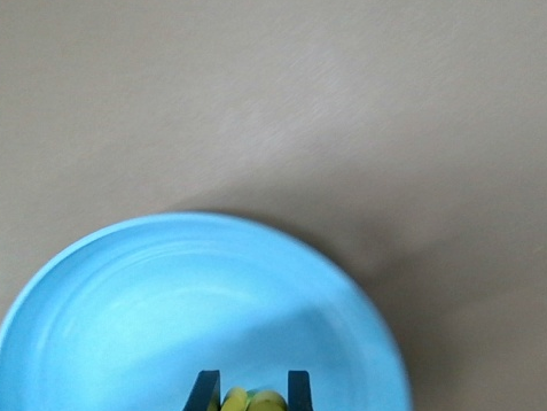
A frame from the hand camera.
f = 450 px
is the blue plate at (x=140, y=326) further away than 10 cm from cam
Yes.
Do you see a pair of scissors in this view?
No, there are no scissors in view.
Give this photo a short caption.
Gripper over a blue plate
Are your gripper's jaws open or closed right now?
Open, at least partly
